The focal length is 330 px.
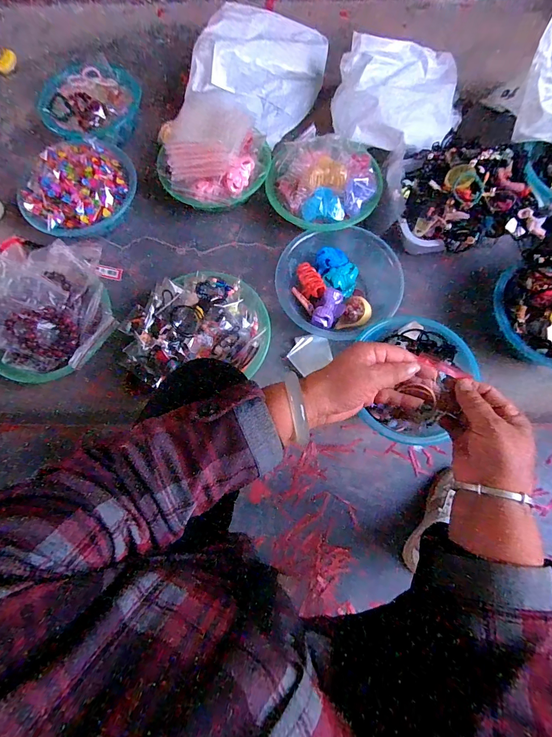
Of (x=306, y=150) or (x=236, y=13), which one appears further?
(x=236, y=13)

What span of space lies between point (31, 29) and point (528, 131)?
134.9 centimetres

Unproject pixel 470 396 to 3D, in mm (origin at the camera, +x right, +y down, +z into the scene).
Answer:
(190, 27, 320)

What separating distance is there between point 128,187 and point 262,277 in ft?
1.128

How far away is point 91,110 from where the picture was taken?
29.16 inches

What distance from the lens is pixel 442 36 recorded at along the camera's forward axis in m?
0.959

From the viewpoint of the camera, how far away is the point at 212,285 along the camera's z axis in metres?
0.594

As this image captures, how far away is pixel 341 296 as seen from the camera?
67.0 cm

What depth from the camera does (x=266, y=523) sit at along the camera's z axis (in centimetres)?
75.0

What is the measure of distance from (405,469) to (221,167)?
0.770 meters

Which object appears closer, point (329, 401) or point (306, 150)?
point (329, 401)

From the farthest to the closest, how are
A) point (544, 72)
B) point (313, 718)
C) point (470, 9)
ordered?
point (470, 9), point (544, 72), point (313, 718)

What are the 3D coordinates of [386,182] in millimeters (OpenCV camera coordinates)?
(230, -387, 682)

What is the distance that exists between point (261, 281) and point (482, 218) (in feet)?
1.433

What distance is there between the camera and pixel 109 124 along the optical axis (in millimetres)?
741

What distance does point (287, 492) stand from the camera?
771 millimetres

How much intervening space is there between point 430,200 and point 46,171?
76.1cm

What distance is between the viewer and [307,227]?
0.668m

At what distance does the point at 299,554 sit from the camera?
735mm

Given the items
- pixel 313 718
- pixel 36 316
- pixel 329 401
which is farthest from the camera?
pixel 36 316

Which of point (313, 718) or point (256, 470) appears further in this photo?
point (256, 470)

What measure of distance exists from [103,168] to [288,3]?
81.9cm

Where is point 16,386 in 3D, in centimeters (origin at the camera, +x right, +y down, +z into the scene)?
(-48.5, 3.3, 61.3)
